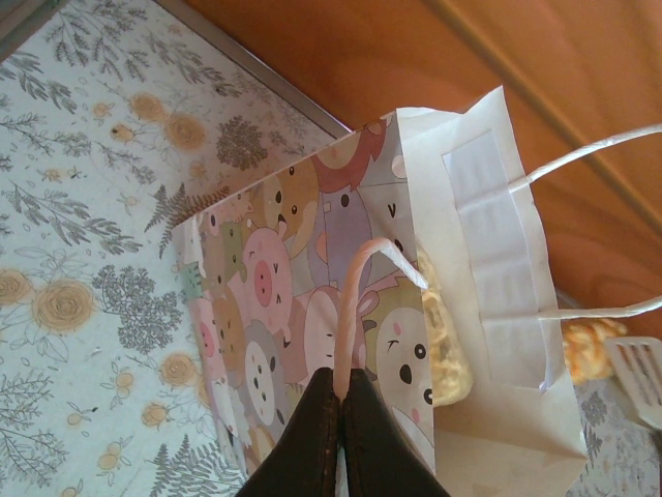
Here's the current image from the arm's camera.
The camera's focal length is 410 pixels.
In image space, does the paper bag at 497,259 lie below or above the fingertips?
above

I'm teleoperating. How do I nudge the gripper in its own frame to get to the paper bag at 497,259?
right by 0.087 meters, then down by 0.031 meters, then forward by 0.123 meters

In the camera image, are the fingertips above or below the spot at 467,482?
above

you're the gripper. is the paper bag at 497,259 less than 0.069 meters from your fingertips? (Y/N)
N

